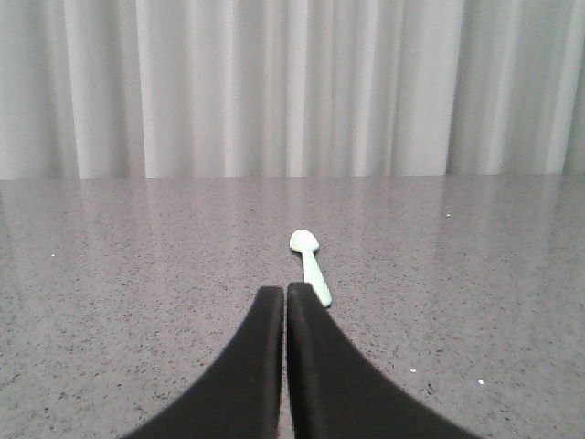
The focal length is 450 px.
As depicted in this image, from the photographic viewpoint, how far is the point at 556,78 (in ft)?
2.81

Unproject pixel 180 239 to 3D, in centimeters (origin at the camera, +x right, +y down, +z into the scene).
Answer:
(-12.2, 4.6, 53.6)

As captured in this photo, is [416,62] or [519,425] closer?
[519,425]

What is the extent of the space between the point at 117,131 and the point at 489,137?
0.70 meters

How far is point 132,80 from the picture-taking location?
81.0 cm

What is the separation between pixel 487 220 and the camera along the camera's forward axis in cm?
61.2

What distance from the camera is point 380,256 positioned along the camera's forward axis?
1.622 feet

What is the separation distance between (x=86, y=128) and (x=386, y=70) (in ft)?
1.78

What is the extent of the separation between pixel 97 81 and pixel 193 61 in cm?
16.9

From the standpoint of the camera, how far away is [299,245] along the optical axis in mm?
495

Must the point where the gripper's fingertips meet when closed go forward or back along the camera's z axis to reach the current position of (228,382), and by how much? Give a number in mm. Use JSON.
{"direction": "back", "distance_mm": 47}

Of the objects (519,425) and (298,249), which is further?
(298,249)

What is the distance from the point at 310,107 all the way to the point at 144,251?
44.4 centimetres

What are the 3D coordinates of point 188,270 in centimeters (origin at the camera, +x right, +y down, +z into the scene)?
(-9.5, 7.1, 45.5)

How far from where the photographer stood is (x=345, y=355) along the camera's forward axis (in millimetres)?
82

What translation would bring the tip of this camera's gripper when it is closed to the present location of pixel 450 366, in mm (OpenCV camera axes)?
(115, 85, 195)

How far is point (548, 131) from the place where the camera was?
88.4cm

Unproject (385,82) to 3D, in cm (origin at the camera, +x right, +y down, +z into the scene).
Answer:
(18.8, -21.5, 83.5)

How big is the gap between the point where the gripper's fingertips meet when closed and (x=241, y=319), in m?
0.26

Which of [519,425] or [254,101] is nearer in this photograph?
[519,425]

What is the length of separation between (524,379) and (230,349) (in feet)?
0.96

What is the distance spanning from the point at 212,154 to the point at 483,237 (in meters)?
0.50

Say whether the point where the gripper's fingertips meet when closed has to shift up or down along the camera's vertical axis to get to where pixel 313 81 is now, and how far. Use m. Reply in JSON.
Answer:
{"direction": "up", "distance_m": 0.243}

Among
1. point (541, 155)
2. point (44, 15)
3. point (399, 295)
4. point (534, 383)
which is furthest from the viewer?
point (541, 155)

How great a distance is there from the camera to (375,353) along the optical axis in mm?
328

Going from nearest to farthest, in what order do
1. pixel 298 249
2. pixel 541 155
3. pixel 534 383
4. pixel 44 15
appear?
pixel 534 383 < pixel 298 249 < pixel 44 15 < pixel 541 155

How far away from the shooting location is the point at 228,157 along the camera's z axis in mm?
827
